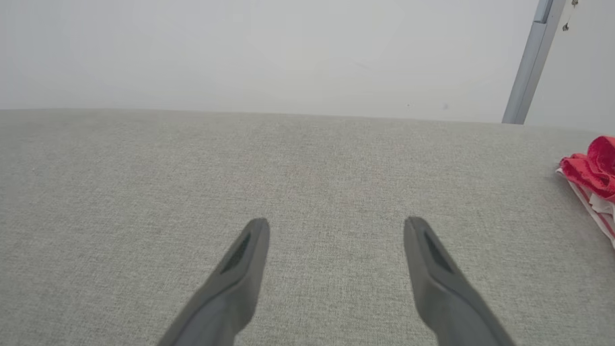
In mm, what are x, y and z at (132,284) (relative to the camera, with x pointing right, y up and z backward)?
(-106, -67, -207)

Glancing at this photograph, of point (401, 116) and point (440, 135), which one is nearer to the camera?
point (440, 135)

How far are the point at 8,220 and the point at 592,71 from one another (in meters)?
0.803

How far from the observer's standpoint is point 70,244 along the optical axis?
0.772 feet

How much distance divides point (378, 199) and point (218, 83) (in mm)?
436

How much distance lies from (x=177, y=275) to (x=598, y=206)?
306 mm

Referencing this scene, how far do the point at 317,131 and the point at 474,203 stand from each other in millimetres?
180

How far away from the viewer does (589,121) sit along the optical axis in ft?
1.920

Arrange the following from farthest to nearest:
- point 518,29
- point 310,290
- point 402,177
point 518,29 > point 402,177 > point 310,290

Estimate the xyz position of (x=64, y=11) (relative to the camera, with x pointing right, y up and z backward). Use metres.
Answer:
(-0.397, 0.265, -0.550)

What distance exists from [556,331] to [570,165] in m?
0.145

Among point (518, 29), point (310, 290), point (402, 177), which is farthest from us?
point (518, 29)

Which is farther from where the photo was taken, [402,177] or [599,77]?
[599,77]

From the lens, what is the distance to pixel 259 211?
0.826ft

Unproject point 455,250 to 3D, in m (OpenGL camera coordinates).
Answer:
(0.098, -0.052, -0.215)

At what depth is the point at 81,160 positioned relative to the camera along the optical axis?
32.6 cm

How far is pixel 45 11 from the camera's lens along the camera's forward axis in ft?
1.813

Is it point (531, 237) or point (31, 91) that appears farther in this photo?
point (31, 91)

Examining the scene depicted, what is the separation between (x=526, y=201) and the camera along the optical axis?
0.254m

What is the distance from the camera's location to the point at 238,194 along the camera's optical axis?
26.9cm

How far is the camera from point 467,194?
26.0cm

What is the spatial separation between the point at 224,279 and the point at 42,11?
2.281 ft

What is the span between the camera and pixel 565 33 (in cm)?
50.9
